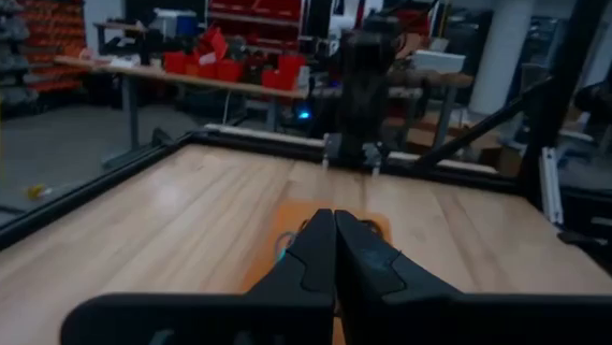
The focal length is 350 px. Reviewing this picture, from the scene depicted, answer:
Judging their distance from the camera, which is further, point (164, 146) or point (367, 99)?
point (164, 146)

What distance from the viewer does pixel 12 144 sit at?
9.287 feet

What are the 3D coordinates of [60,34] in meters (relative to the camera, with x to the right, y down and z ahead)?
(-2.771, -1.552, 3.860)

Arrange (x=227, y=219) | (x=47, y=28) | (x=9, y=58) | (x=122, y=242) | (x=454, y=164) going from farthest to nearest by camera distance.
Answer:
1. (x=47, y=28)
2. (x=9, y=58)
3. (x=454, y=164)
4. (x=227, y=219)
5. (x=122, y=242)

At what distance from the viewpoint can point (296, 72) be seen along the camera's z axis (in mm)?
2211

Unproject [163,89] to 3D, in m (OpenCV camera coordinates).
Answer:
(-1.772, -1.030, 4.299)

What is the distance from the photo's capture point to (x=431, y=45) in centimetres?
279.7

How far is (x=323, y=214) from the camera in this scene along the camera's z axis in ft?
0.33

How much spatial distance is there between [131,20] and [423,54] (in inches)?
155.26

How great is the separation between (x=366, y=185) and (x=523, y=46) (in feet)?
17.28

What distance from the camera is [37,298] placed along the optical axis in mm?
312

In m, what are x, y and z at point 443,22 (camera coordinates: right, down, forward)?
(1.799, -1.960, 4.488)

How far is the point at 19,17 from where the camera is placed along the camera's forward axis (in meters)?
3.42

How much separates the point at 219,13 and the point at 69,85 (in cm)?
195.5

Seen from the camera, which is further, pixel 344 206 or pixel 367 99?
pixel 344 206

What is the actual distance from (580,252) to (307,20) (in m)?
3.78

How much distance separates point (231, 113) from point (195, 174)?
97.99 inches

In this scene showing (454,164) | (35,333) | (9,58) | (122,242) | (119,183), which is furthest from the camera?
(9,58)

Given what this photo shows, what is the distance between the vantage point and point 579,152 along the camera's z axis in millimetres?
2602

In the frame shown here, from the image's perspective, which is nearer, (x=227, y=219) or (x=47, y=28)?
(x=227, y=219)

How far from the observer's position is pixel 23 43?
11.487ft

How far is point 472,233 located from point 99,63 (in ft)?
8.76

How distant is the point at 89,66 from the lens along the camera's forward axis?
236.8 cm
